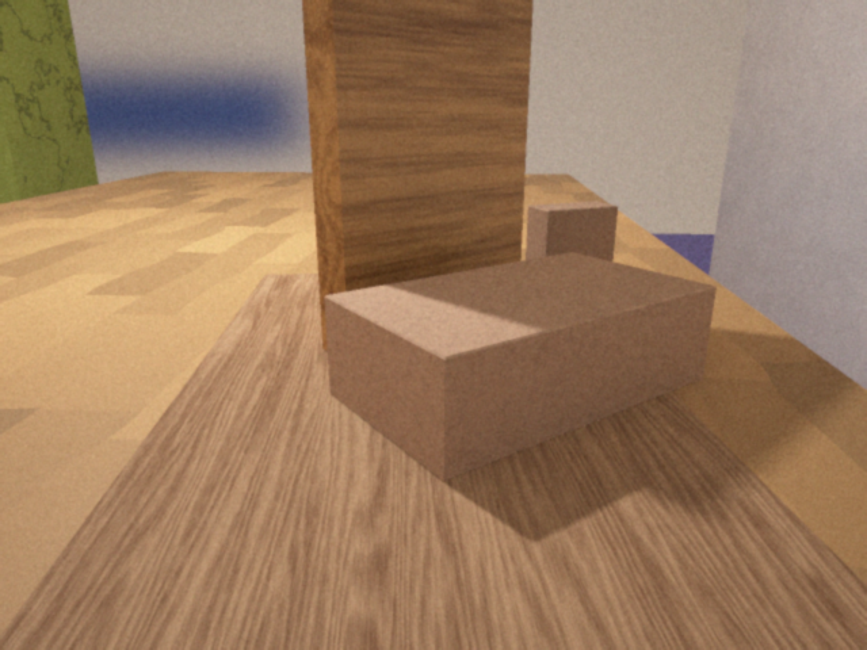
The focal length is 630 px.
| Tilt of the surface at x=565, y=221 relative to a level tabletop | 90° |
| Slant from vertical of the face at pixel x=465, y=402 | 0° |
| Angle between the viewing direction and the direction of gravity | 71° |
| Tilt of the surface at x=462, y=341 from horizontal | 0° |
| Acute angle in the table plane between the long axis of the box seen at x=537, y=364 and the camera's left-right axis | 35° |
